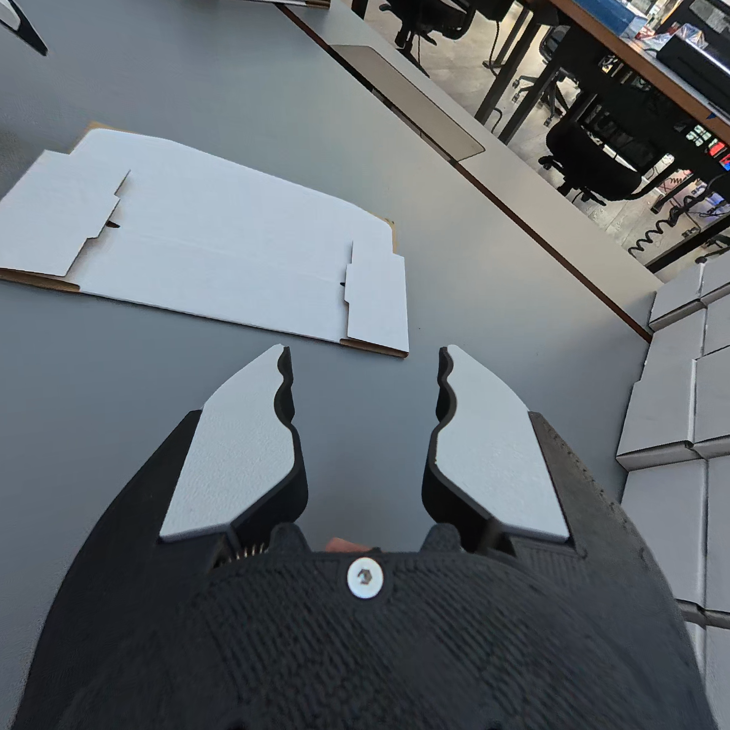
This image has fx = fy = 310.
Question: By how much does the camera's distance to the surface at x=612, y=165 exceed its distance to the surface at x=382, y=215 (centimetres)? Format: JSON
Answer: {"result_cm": 122.1}

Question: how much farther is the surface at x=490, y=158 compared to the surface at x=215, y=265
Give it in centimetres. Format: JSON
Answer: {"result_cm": 24.2}

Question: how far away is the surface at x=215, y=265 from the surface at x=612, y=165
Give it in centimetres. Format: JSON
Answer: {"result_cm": 208.9}

